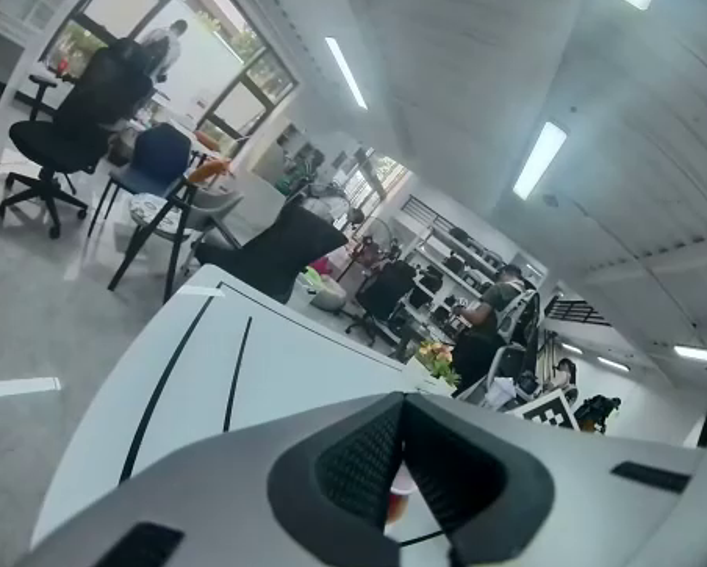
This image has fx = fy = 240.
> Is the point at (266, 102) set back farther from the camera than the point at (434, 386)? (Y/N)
Y
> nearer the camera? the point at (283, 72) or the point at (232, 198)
point at (232, 198)
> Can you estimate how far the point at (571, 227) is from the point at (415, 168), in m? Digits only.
2.92
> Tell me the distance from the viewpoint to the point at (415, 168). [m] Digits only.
4.12
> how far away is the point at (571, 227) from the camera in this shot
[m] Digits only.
2.20
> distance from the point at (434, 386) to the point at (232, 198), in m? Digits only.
1.41
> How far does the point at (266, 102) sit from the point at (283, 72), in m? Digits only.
0.61
